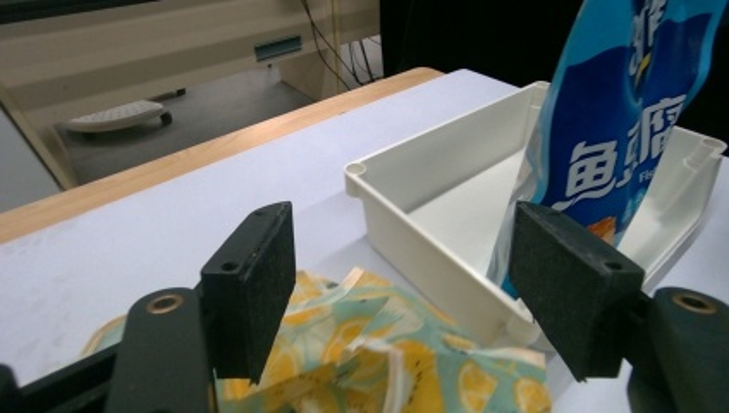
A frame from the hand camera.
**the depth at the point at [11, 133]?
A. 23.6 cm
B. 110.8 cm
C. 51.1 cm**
B.

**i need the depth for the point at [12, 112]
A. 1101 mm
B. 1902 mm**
A.

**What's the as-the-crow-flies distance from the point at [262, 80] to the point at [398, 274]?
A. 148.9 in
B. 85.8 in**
B.

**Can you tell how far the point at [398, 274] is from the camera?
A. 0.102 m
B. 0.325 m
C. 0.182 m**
B.

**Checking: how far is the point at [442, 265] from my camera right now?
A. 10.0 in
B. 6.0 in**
A.

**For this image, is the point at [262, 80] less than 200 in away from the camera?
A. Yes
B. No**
A.

